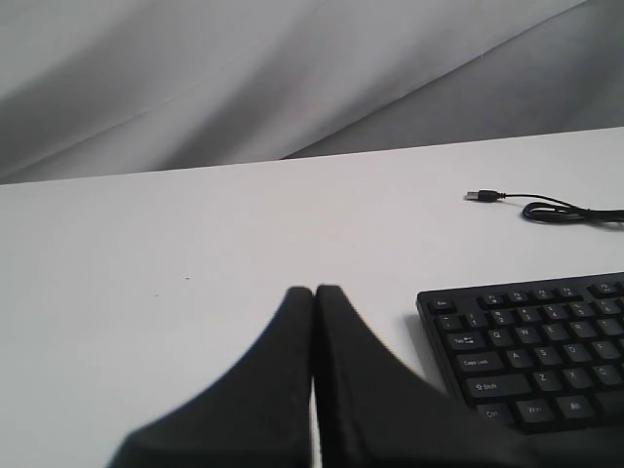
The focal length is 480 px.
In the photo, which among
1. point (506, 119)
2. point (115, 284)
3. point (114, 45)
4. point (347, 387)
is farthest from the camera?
point (506, 119)

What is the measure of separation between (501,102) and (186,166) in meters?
0.59

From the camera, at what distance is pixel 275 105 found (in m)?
0.79

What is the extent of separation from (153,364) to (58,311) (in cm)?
10.5

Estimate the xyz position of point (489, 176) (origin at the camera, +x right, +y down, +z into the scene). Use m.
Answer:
(0.225, -0.044, 0.605)

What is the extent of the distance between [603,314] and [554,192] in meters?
0.24

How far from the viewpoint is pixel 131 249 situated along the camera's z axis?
18.44 inches

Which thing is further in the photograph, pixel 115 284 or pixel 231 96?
pixel 231 96

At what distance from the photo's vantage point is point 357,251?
0.47 meters

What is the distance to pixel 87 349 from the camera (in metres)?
0.36

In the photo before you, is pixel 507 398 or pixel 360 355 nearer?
pixel 360 355

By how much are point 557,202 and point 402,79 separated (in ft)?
1.27

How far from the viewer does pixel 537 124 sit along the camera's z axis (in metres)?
0.95

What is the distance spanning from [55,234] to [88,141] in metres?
0.27

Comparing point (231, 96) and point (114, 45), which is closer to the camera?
point (114, 45)

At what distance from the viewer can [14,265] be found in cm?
44.2

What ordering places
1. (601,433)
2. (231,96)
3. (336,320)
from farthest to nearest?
(231,96) → (601,433) → (336,320)

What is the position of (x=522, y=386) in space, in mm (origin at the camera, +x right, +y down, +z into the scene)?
(138, 113, 316)

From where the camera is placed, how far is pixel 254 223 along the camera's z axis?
20.12 inches

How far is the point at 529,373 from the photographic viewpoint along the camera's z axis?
1.062 ft

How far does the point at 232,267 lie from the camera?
44.9 cm

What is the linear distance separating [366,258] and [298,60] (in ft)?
1.38

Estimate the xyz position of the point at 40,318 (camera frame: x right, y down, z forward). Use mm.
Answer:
(-214, 84, 385)
